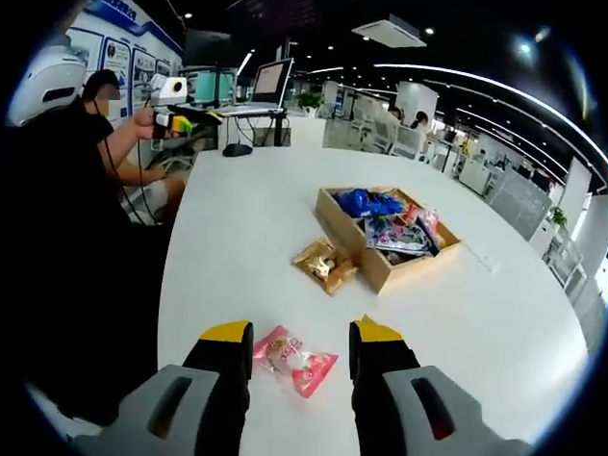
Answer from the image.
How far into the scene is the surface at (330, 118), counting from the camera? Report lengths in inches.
192.2 in
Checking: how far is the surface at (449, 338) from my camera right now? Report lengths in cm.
17.8 cm
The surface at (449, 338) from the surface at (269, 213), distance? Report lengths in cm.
34.2 cm
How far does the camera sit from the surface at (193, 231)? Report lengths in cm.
28.5 cm
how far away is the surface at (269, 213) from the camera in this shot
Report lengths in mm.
351 mm
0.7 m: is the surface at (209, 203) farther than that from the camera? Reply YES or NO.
NO
